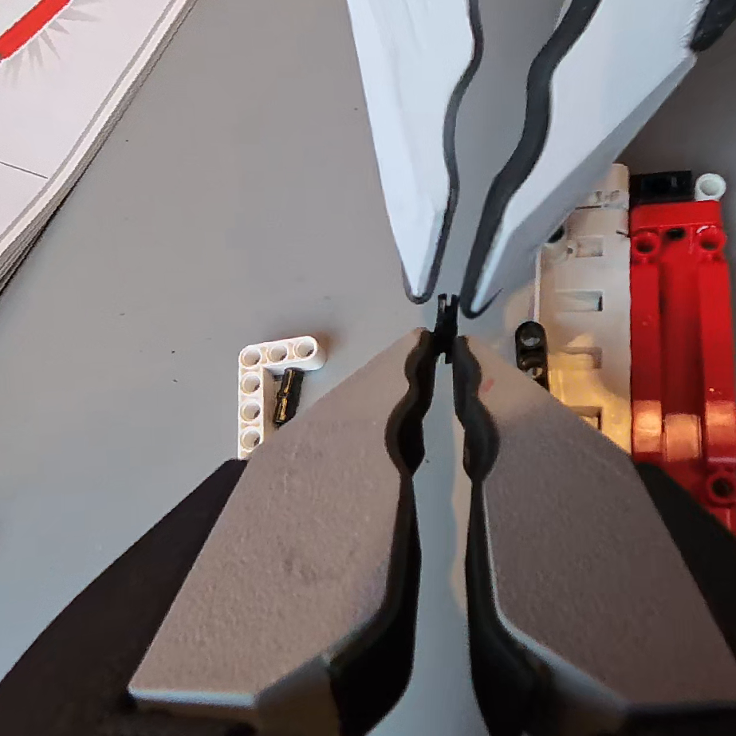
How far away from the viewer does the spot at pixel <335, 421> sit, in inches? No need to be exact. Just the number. 4
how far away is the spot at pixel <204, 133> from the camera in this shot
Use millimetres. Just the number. 234
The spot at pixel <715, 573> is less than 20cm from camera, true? yes
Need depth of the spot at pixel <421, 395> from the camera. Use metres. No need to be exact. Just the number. 0.12
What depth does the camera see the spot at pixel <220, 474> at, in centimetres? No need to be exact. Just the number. 10
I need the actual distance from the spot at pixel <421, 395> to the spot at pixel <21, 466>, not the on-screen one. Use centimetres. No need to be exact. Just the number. 15
